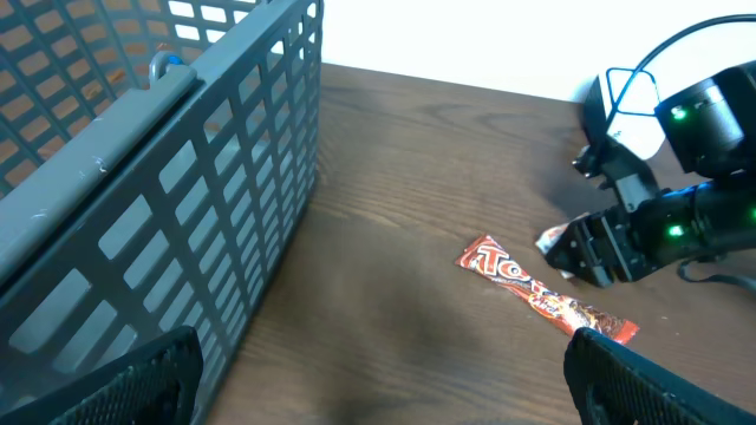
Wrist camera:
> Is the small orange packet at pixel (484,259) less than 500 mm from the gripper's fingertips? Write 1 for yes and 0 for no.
1
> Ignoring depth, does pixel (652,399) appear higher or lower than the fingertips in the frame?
lower
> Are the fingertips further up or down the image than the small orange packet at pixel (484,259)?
down
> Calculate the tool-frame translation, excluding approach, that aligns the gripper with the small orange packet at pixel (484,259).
right 113 mm; down 155 mm
